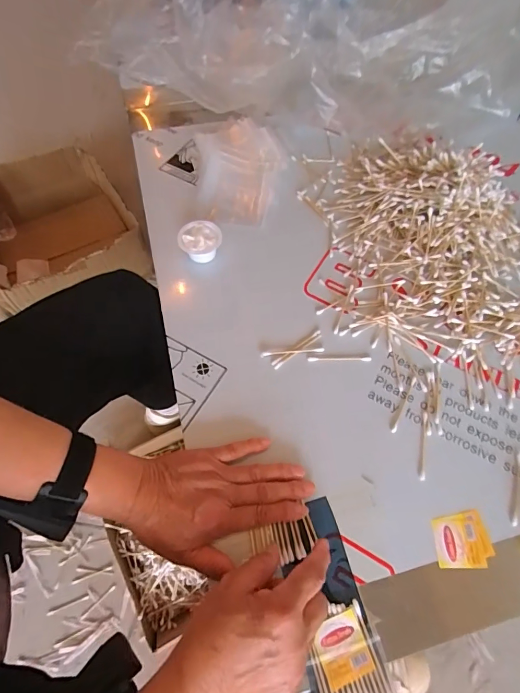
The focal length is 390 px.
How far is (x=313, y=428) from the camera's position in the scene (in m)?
0.408

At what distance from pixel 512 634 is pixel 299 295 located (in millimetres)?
726

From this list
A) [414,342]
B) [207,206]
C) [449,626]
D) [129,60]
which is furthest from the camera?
[129,60]

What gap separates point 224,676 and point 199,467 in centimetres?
15.3

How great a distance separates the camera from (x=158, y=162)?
23.21 inches

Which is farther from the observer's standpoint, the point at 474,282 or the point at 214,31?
the point at 214,31

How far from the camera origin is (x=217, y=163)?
57.3 cm

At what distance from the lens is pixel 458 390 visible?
0.434 metres

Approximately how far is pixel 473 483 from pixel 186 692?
0.993ft

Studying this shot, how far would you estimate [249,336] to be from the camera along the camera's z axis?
0.454 metres

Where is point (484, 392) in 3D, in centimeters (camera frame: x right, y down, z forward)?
(24.7, 5.1, 43.4)

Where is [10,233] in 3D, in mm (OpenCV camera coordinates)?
(-678, -308, 1068)

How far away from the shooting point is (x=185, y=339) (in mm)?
454

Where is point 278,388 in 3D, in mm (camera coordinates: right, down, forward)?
(20, 45, 425)

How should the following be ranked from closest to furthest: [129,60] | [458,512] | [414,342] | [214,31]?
[458,512] < [414,342] < [214,31] < [129,60]

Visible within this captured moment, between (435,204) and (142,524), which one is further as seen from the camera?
(435,204)

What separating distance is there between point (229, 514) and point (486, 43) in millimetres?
704

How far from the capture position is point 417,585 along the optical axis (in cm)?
34.5

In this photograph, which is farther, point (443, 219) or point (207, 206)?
point (207, 206)

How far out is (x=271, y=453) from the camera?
39.5 cm

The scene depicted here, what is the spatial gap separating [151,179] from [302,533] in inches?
19.96

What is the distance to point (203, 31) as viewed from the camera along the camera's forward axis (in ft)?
2.057

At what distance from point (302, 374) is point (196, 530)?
0.621ft
